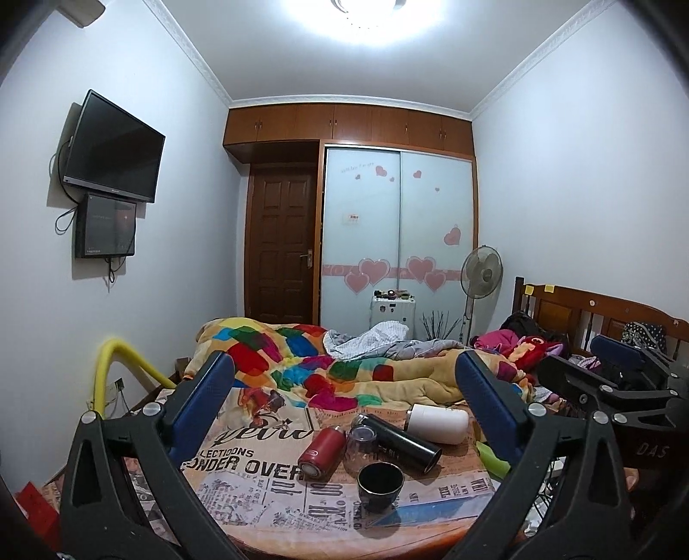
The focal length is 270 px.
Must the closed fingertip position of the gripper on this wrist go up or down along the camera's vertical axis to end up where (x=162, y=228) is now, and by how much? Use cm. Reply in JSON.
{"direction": "up", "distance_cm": 37.4}

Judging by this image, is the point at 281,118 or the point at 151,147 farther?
the point at 281,118

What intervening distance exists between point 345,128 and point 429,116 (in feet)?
2.93

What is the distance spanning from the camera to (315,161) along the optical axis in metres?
2.83

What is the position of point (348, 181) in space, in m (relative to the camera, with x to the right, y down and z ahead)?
(0.030, -0.894, 2.341)

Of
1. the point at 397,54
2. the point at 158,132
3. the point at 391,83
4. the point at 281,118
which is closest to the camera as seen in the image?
the point at 158,132

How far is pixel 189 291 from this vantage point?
1.90 meters

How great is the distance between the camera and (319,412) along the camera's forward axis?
73.6 centimetres

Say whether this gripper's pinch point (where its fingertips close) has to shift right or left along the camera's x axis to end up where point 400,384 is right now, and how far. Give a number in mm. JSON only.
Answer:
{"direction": "right", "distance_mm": 201}

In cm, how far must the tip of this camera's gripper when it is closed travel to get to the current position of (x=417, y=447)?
43.3

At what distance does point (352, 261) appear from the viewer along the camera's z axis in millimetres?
2407

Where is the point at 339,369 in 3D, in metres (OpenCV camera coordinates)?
(-0.022, 0.372, 1.036)

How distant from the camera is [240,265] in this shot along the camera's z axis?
2.99 m

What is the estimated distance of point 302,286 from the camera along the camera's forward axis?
3.03 meters

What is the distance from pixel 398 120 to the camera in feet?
7.38

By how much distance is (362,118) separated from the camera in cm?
224.3

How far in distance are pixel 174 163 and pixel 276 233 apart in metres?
1.59

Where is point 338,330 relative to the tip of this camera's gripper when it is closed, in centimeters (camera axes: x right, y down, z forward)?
(-5.8, 45.7, 231.7)

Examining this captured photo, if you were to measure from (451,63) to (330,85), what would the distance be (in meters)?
1.12

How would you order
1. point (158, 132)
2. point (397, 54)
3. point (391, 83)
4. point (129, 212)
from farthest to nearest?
point (391, 83) > point (397, 54) > point (158, 132) > point (129, 212)

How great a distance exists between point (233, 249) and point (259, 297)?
0.65 meters

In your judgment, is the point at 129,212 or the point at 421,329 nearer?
the point at 129,212

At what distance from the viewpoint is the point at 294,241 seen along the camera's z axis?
2.98 meters

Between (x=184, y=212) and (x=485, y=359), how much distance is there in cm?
215.0

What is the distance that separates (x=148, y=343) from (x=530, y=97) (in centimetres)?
311.0

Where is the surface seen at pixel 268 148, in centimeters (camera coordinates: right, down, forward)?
(-79.8, -133.9, 244.1)

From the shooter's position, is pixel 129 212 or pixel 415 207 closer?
pixel 129 212
